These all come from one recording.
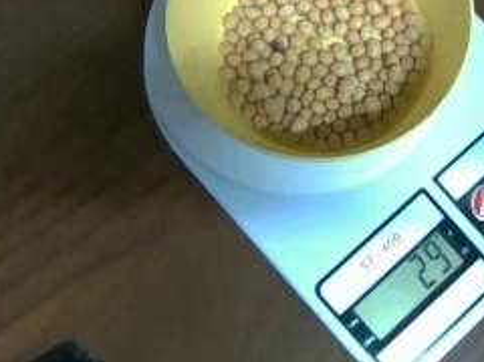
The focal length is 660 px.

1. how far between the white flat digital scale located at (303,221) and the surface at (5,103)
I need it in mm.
167
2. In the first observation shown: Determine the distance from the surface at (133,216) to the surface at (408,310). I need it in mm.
139
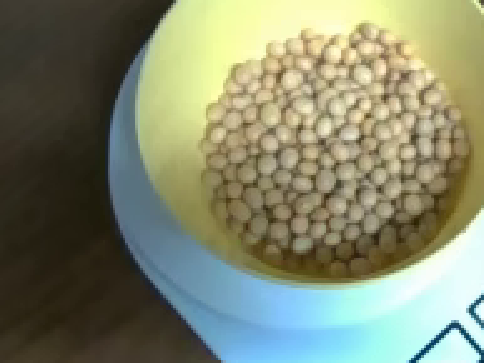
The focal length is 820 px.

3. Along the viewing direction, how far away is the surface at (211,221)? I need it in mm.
279
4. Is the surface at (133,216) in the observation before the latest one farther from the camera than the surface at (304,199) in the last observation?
Yes.
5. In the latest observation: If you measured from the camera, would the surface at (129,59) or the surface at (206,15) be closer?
surface at (206,15)
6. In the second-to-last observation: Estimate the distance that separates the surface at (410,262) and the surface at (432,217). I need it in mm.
22
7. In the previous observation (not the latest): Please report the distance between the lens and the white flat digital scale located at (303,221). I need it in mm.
295
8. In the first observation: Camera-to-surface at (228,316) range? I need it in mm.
317
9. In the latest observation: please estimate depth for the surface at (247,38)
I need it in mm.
305
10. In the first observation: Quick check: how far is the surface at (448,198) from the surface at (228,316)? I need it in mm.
116
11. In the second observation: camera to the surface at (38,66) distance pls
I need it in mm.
372
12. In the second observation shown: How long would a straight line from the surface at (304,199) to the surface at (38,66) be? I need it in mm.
149
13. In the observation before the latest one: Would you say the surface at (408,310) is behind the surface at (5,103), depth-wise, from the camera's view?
No.
